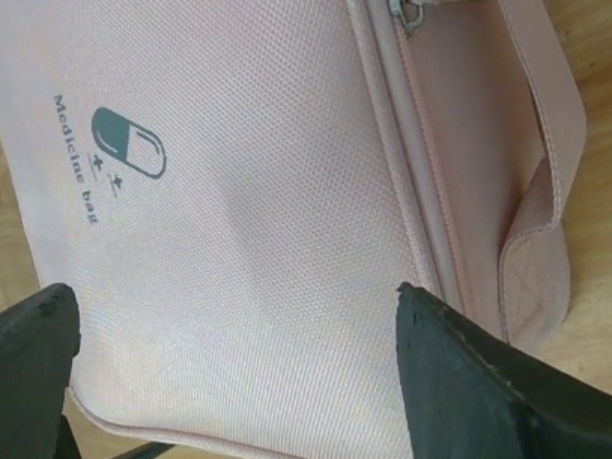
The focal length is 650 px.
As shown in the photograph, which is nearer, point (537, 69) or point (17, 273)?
point (537, 69)

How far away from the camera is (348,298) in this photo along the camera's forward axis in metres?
0.191

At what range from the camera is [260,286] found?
0.682 ft

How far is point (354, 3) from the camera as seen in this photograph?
0.535 feet

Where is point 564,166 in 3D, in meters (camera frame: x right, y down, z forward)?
(0.072, -0.018, 0.187)

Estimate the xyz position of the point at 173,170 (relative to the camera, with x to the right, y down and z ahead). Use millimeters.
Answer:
(-45, -20, 216)

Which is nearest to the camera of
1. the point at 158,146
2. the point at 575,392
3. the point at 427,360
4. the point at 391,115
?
the point at 575,392

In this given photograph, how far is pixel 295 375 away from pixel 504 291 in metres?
0.071

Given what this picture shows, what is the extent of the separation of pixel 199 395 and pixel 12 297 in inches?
14.80

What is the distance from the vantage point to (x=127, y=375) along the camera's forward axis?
0.907 ft

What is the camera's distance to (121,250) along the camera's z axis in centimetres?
24.8

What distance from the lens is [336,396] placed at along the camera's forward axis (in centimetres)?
20.6

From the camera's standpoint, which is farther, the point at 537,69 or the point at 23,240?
the point at 23,240

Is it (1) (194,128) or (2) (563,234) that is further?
(2) (563,234)

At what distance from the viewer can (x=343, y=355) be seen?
0.198 meters

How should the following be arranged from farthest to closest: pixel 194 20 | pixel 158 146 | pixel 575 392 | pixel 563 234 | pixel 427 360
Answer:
1. pixel 563 234
2. pixel 158 146
3. pixel 194 20
4. pixel 427 360
5. pixel 575 392

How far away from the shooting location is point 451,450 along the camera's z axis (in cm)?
10.3

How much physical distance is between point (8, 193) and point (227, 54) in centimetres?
38.4

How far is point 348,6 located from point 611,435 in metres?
0.128

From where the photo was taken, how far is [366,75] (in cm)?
16.7

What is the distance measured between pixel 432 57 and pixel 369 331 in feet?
0.258

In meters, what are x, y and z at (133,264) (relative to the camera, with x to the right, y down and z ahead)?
(-0.067, 0.013, 0.246)
